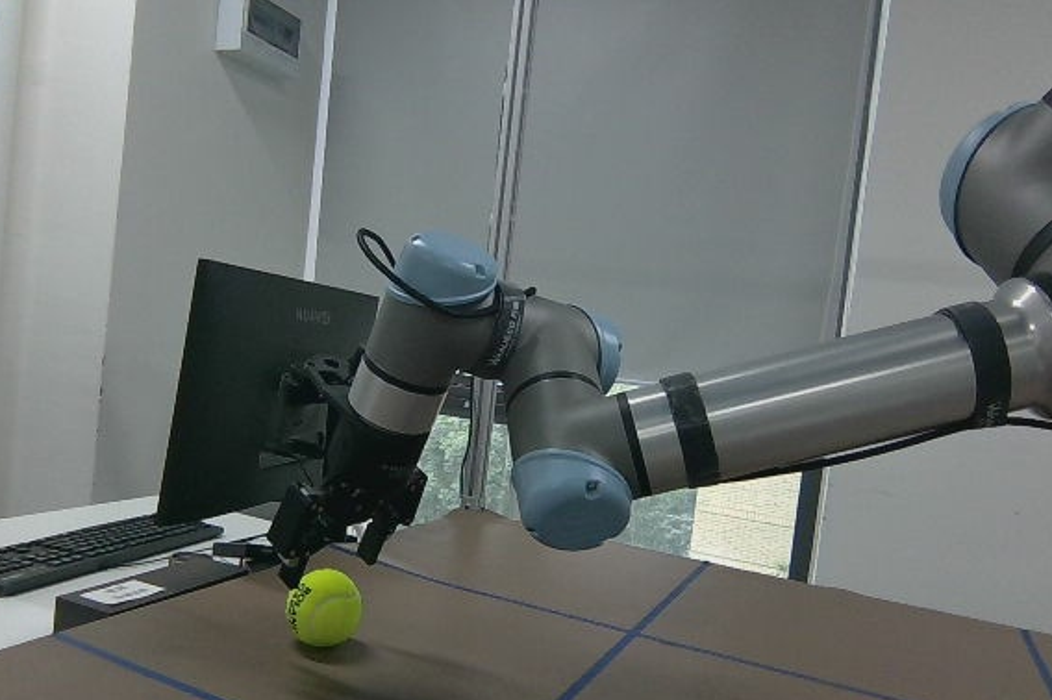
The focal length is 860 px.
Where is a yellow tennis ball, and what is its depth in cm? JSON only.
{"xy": [325, 608], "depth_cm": 75.8}
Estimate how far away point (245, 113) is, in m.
2.68
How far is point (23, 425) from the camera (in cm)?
242.1
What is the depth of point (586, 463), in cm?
55.4
